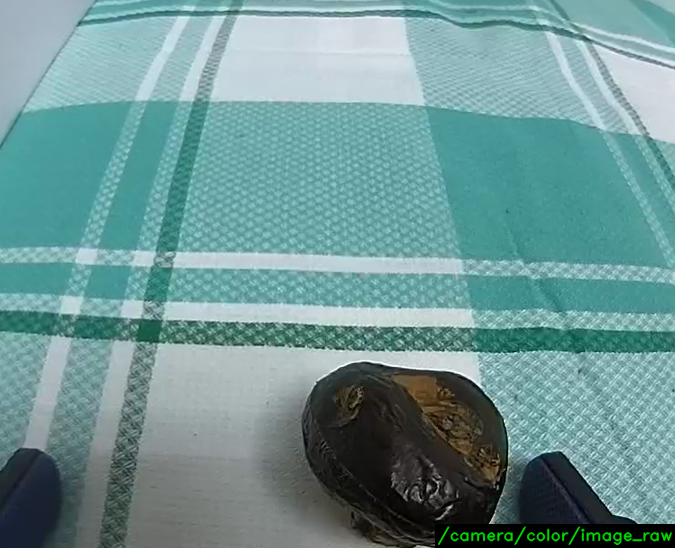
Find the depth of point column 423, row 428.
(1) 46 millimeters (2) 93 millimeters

2

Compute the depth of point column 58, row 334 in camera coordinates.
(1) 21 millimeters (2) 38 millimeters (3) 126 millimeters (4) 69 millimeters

3

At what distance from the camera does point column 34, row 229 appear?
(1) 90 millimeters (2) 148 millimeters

2

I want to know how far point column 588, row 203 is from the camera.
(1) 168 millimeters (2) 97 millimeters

1

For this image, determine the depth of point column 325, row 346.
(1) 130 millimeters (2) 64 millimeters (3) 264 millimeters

1

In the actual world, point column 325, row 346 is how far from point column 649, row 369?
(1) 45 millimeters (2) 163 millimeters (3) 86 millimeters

3

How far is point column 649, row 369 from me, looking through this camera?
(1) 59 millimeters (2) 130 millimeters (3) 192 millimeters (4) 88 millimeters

2

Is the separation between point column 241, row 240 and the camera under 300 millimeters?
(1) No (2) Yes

2

